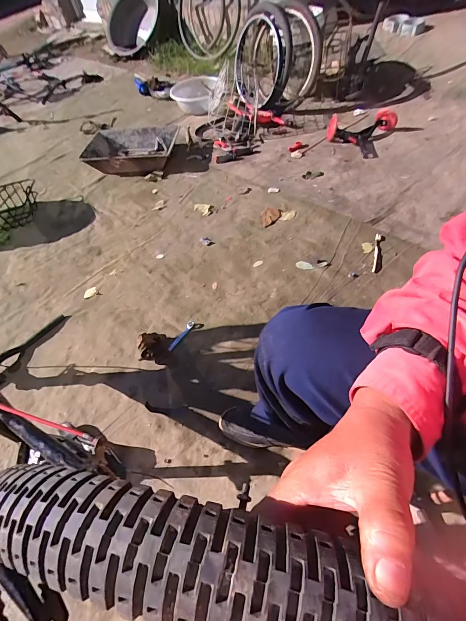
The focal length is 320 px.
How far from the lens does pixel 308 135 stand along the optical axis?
1.57 metres

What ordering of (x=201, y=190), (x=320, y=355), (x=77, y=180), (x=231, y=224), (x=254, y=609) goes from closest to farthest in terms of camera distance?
1. (x=254, y=609)
2. (x=320, y=355)
3. (x=231, y=224)
4. (x=201, y=190)
5. (x=77, y=180)

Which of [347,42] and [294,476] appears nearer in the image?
[294,476]

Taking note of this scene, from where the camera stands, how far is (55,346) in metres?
1.03

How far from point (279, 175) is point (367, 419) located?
1426 millimetres

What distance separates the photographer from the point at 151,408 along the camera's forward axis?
871mm

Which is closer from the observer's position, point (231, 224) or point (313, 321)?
point (313, 321)

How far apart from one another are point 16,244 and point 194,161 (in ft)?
3.05

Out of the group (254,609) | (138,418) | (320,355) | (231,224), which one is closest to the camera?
(254,609)

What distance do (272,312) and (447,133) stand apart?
1105 mm

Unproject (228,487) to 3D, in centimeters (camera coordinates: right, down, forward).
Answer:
(-1.0, 40.2, 73.4)

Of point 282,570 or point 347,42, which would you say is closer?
point 282,570

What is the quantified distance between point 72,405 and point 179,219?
0.85 meters

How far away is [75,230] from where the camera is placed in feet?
4.75

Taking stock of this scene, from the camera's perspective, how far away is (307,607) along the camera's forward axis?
0.14 meters

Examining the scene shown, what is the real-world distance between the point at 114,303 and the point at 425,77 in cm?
169.1

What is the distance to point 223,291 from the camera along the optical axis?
111.3 centimetres

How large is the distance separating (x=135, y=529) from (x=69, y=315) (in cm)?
108.1

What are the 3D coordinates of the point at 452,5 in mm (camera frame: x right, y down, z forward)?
(1060, -1474, 1557)

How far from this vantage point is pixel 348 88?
1.59 meters

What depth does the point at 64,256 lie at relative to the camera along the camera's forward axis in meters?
1.33

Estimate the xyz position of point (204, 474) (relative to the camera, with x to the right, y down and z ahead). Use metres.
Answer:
(-0.068, 0.385, 0.759)

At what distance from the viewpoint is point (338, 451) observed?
0.22 meters
